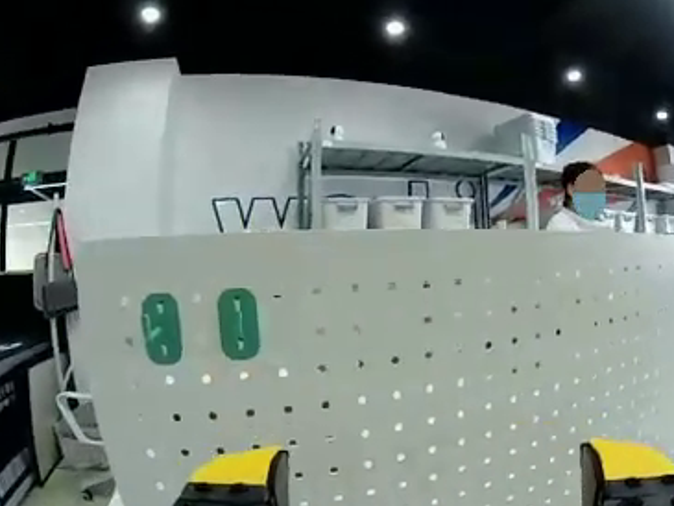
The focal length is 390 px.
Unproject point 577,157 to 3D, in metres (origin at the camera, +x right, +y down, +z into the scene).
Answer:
(2.402, -1.018, 3.359)

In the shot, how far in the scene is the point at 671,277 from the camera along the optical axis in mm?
339

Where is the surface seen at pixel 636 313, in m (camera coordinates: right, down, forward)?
(0.312, 0.063, 0.320)

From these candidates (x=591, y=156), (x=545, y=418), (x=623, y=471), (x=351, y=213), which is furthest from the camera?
(x=591, y=156)

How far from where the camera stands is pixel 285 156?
106.99 inches

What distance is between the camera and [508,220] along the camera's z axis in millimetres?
2884

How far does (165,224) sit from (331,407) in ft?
8.11

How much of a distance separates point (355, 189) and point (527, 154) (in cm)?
124.3

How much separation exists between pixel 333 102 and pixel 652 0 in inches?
102.86

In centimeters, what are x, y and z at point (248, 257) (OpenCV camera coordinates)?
(-5.7, 0.3, 24.4)

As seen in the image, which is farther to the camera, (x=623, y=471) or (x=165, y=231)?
(x=165, y=231)

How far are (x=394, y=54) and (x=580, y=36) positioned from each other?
5.080 feet

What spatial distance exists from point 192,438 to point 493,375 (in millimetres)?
230

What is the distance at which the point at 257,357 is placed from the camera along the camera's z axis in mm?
243

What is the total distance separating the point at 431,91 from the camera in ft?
9.90

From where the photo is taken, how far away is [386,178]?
2.86 metres

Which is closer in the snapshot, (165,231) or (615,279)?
(615,279)

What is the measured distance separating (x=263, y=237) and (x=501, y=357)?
0.659 ft

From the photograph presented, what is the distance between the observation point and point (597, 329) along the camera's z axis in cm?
30.5

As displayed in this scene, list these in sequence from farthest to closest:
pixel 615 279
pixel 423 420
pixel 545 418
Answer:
pixel 615 279, pixel 545 418, pixel 423 420

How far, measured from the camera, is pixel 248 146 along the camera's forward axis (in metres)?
2.67

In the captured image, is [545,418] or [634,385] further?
[634,385]

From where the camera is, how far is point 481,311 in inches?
10.93
